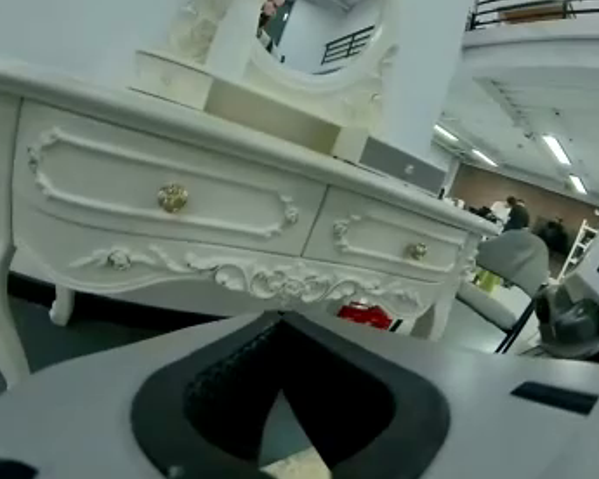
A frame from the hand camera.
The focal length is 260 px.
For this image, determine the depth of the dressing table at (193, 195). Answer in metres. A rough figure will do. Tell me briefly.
Close to 0.28 meters.
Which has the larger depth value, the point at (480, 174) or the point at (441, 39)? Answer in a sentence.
I think the point at (480, 174).
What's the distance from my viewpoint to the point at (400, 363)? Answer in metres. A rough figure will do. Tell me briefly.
Roughly 0.08 meters from the viewpoint.
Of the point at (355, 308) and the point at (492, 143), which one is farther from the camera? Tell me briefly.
Farther: the point at (492, 143)
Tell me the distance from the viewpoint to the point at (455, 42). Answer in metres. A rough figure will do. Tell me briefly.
0.75 meters.
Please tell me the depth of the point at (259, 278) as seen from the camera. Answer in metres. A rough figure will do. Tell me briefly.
Somewhere near 0.38 meters.
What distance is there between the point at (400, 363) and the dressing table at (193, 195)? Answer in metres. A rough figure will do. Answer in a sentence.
They're about 0.26 meters apart.
